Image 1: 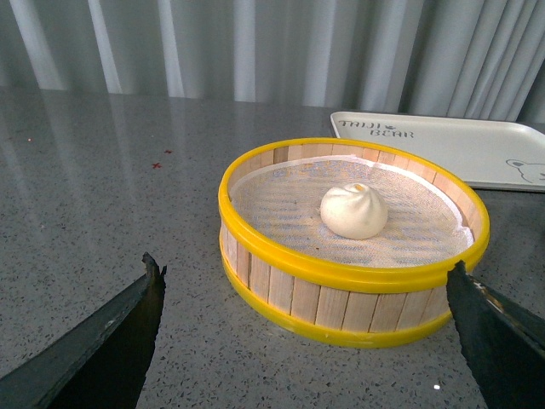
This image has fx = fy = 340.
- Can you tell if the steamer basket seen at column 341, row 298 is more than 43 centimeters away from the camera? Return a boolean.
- false
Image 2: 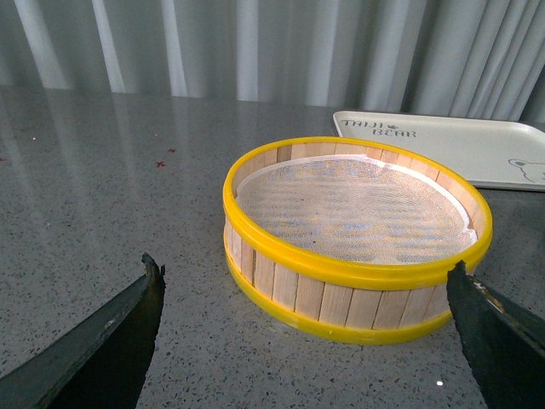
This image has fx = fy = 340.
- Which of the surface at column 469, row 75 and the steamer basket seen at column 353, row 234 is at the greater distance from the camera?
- Looks like the surface at column 469, row 75.
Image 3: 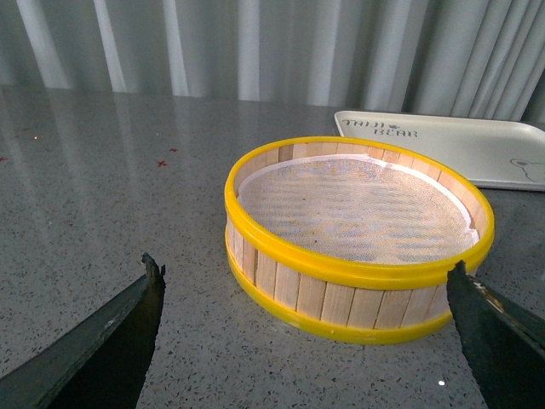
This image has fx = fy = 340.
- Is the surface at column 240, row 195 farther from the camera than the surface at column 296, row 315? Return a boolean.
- true
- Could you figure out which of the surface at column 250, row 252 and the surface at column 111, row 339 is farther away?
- the surface at column 250, row 252
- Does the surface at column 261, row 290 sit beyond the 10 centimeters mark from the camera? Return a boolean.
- true
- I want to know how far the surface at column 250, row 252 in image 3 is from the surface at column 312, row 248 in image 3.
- Straight line: 5.9 centimeters.
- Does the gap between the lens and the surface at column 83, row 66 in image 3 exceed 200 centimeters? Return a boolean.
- false
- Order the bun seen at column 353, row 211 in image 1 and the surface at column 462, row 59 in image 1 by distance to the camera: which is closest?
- The bun seen at column 353, row 211 in image 1 sits closer.
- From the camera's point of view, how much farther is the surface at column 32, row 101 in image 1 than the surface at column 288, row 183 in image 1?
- 31.3 centimeters farther.
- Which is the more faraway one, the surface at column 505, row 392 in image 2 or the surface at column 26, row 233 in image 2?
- The surface at column 26, row 233 in image 2 is farther.
